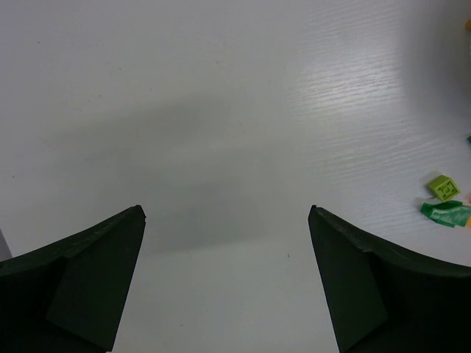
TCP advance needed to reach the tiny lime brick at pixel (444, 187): 0.068 m.
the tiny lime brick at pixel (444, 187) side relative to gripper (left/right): Right.
